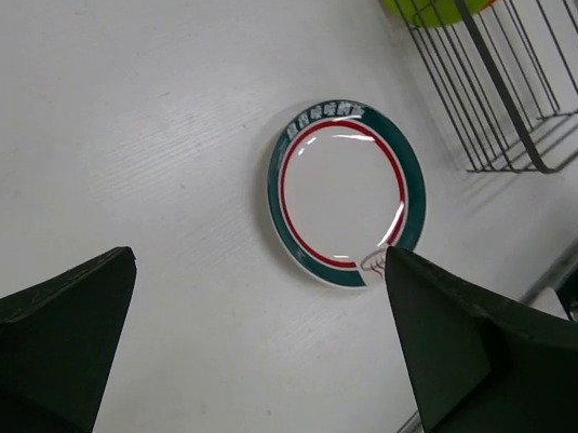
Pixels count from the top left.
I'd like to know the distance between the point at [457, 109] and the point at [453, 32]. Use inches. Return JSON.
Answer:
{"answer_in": 4.2}
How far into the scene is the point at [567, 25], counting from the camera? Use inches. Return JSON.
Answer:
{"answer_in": 26.8}
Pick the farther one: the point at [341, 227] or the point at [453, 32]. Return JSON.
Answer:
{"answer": "point at [453, 32]"}
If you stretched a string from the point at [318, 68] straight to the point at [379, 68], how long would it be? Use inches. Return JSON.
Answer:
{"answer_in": 3.4}
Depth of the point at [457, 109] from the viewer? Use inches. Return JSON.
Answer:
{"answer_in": 21.6}
